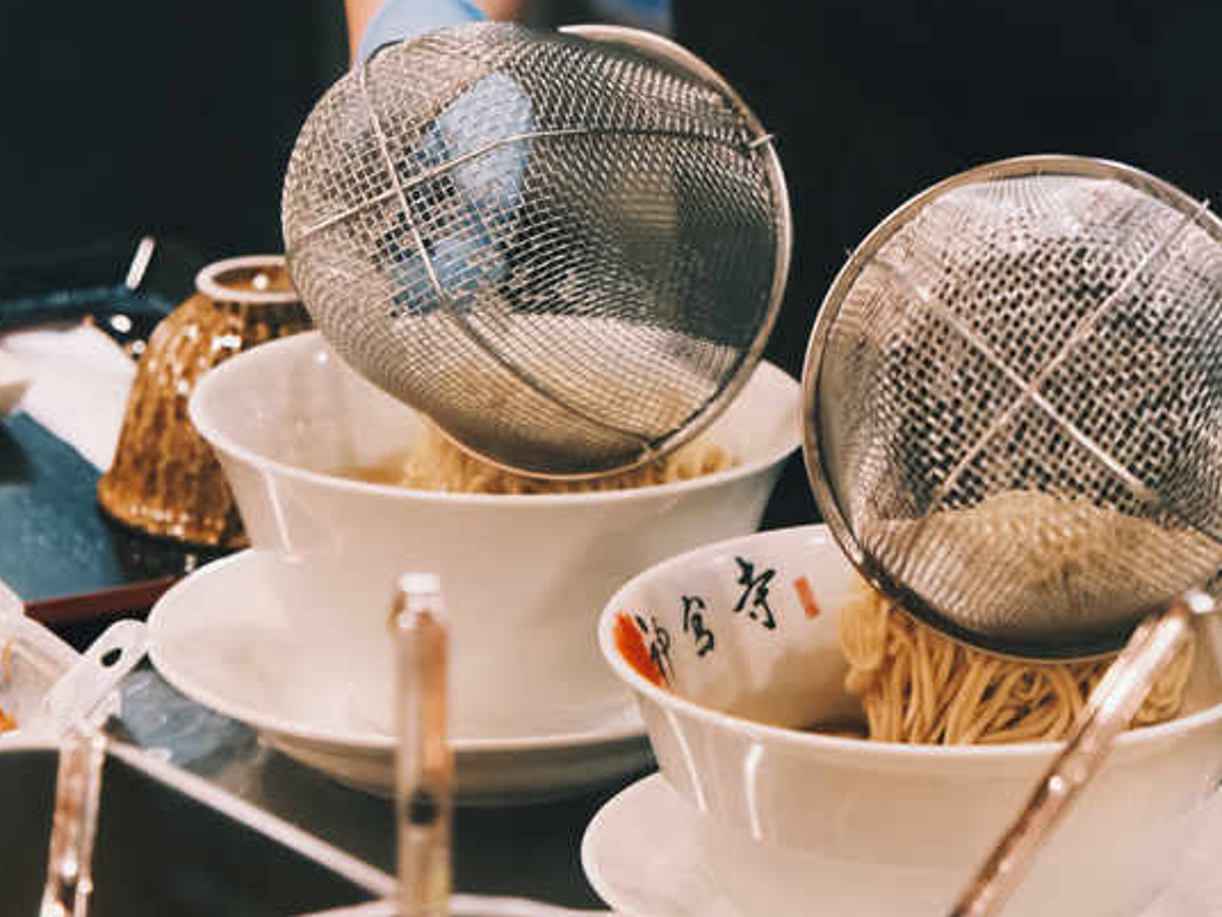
Operator: Can you measure the gold textured cup at pixel (160, 402) to the metal mesh noodle strainer at pixel (1068, 402)?
Options: 10.7cm | 39.2cm | 20.4cm
Robot: 39.2cm
Operator: Depth-wise, which is further back, the gold textured cup or the metal tong at pixel (78, 797)?
Options: the metal tong | the gold textured cup
Robot: the gold textured cup
